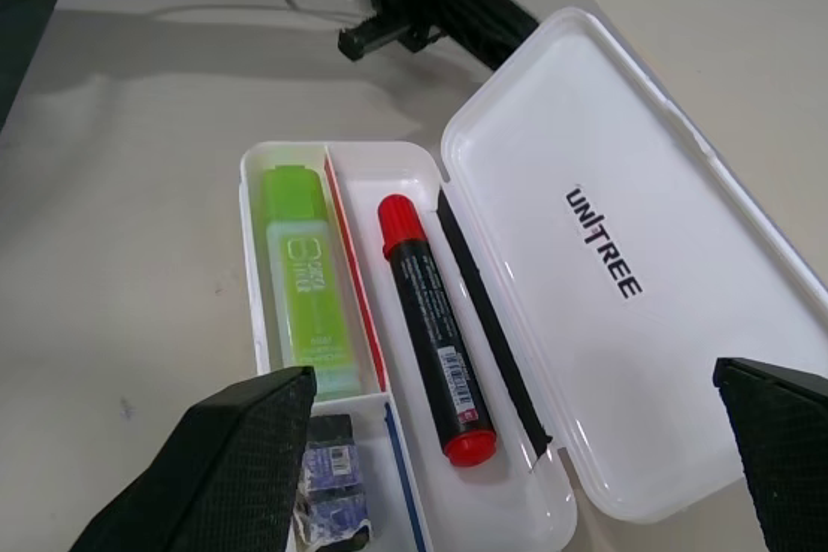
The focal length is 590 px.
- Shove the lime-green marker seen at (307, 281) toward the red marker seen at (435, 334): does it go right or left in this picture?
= right
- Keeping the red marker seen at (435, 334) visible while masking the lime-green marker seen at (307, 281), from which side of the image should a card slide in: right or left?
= left
